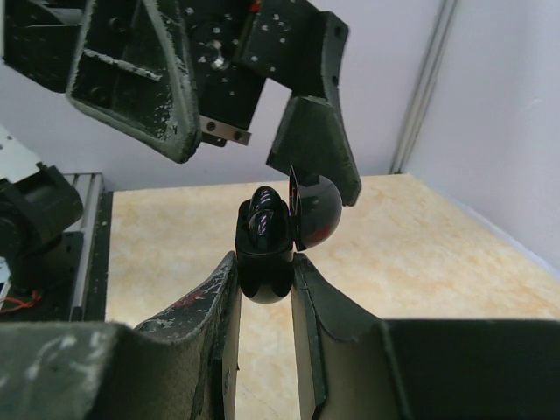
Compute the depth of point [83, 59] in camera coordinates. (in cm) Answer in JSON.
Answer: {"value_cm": 14.2}
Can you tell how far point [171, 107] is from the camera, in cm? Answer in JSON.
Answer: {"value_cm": 11.4}
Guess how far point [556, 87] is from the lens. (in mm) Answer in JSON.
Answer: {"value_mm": 571}
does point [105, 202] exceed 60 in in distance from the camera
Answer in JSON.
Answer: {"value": false}
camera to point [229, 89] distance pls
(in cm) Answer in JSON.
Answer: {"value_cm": 20.8}
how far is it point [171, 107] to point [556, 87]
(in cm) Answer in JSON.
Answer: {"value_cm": 70.2}
